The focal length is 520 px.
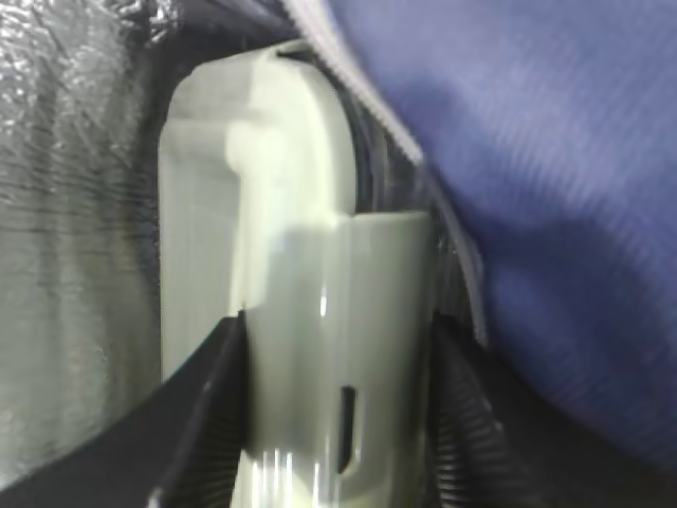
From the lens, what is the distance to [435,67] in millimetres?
82

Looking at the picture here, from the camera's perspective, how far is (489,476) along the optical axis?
7.0cm

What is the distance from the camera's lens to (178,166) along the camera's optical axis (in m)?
0.137

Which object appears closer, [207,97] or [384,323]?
[384,323]

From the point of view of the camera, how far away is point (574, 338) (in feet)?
0.259

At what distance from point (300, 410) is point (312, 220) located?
34mm

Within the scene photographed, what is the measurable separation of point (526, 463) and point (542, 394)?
0.074 ft

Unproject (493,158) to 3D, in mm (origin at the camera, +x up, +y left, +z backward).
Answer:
(12, -23, -79)

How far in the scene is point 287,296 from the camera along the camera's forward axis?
93mm

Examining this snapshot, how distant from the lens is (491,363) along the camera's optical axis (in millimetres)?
92

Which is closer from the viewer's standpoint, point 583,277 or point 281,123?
point 583,277

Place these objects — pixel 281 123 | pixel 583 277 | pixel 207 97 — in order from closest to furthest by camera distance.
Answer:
pixel 583 277 → pixel 281 123 → pixel 207 97

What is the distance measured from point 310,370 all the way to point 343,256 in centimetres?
2.1

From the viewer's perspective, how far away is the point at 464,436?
0.082m

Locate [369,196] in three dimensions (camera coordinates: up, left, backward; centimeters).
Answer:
(0.7, -0.5, -9.2)

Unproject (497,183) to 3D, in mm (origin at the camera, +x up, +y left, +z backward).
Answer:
(8, -24, -80)

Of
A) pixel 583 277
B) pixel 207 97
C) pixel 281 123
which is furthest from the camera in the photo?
pixel 207 97

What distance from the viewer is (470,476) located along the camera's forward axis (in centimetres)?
7.9

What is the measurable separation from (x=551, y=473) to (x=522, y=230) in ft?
0.112

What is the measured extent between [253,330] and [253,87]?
0.163ft

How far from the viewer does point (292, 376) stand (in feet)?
0.307

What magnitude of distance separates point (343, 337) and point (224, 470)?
0.097 ft

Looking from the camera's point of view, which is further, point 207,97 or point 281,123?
point 207,97
